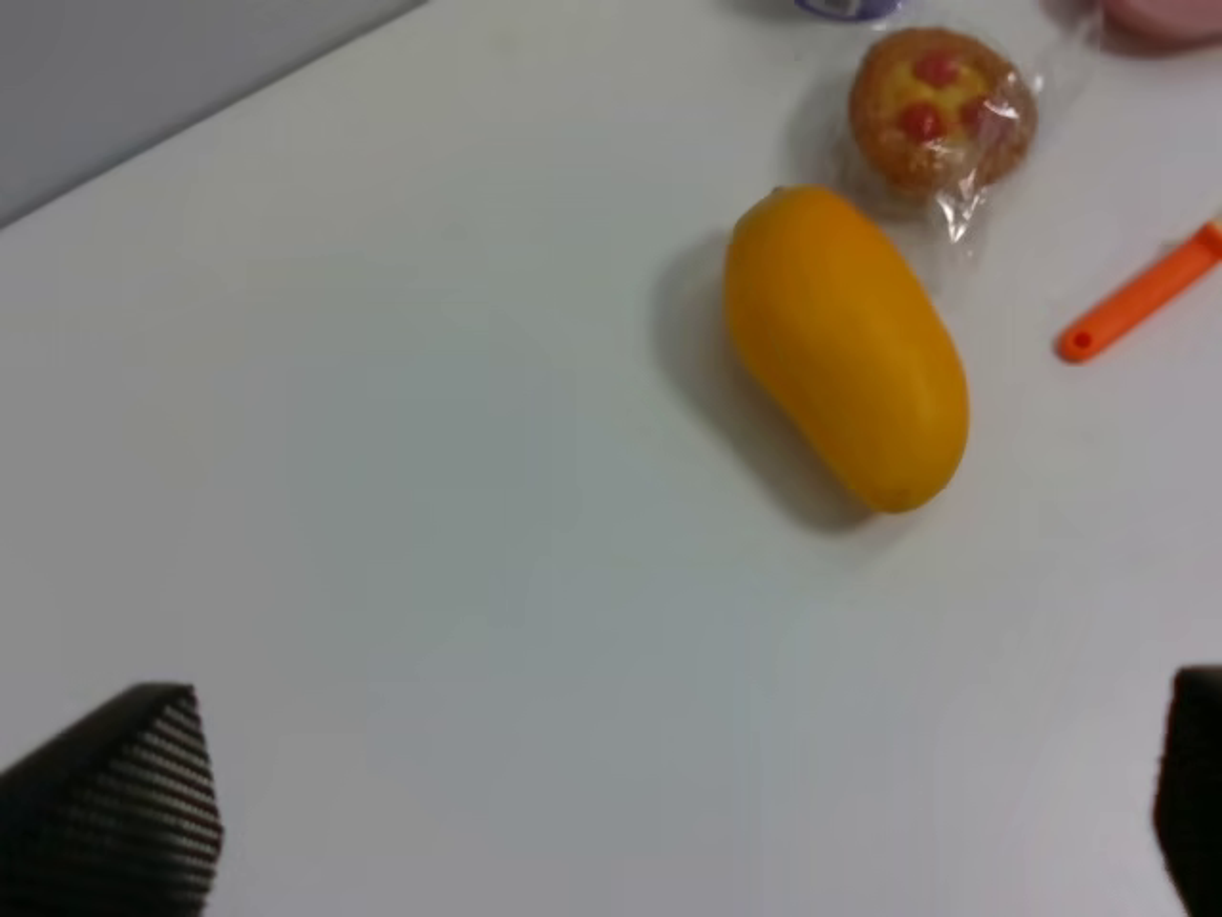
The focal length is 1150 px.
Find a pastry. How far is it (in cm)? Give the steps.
Location: (944, 115)
Endpoints: (850, 112), (1035, 112)
Span in pixels = 1035 - 850 = 185 px
True span ≈ 6.5 cm
Depth = focal length * true span / span in pixels = 1150 * 6.5 / 185 = 40.4 cm
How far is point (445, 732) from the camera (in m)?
0.317
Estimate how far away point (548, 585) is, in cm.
33.7
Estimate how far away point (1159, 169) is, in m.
0.429
